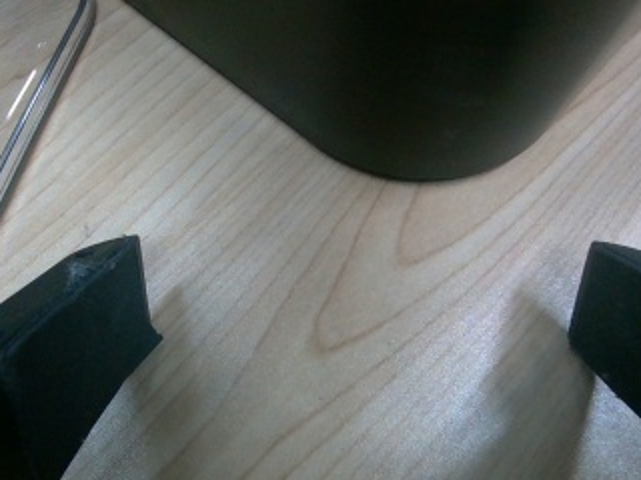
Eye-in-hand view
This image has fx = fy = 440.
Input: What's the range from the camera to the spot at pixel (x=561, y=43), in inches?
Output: 3.0
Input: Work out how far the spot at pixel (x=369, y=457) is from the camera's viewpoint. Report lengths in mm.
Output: 85
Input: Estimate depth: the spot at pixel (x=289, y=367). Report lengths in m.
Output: 0.092
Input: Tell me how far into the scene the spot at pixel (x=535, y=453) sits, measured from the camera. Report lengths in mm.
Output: 85
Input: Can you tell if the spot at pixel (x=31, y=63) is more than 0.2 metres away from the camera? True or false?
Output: False
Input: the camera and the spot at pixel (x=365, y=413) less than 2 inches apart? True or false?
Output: False
